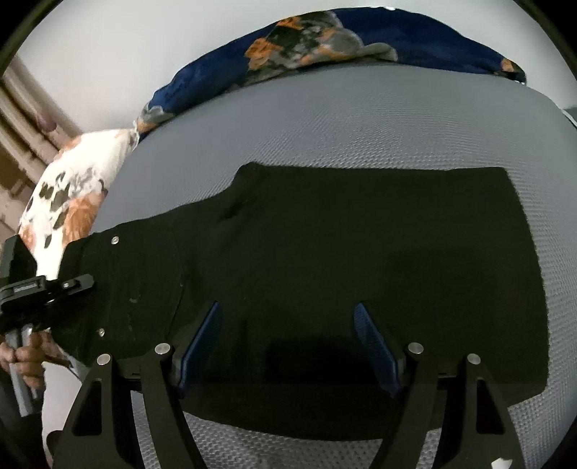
| more distant of pixel (238, 103) / pixel (324, 414) | pixel (238, 103) |
| spatial distance pixel (250, 269) to pixel (324, 414) (cm) | 12.5 |
| pixel (303, 260) observed depth (cm) | 17.3 |
| farther one between pixel (250, 269) and pixel (256, 412) | pixel (250, 269) |
| pixel (443, 333) camera range (cm) | 11.5 |
| depth at pixel (330, 176) (cm) | 20.2 |
| est. distance pixel (330, 176) to pixel (238, 103) (cm) | 28.4 |
